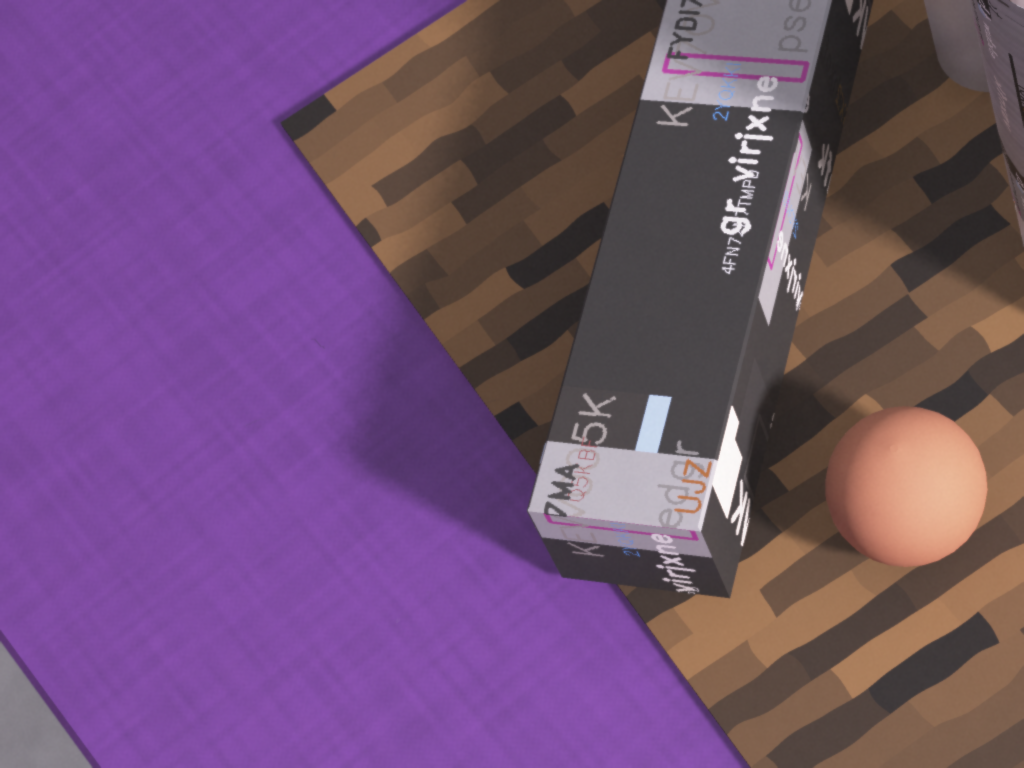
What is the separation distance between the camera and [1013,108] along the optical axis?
2.504 ft

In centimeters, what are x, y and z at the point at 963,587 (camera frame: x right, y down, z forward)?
(11.3, 5.1, 81.8)

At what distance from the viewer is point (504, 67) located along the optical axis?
3.063 ft

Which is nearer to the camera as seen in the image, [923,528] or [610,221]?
[923,528]

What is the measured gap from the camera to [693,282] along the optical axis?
835 mm

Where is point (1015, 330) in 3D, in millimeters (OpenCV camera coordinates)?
(131, -14, 850)

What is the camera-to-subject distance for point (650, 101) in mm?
866

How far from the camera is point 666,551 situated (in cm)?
81.6

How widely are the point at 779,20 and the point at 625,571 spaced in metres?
0.154

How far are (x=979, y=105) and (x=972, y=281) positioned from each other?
56 mm

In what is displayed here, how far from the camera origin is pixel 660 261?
2.758ft

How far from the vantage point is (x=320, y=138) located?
937 mm

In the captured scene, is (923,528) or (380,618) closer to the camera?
(923,528)

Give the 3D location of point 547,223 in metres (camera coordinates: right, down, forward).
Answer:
(0.010, -0.044, 0.903)

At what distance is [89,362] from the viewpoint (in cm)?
92.2

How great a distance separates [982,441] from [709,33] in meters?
0.132

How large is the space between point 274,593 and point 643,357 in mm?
122

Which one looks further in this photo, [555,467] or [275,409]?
[275,409]

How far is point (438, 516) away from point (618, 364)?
73 mm

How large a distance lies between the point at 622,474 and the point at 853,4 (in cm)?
16.2

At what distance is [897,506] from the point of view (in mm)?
794
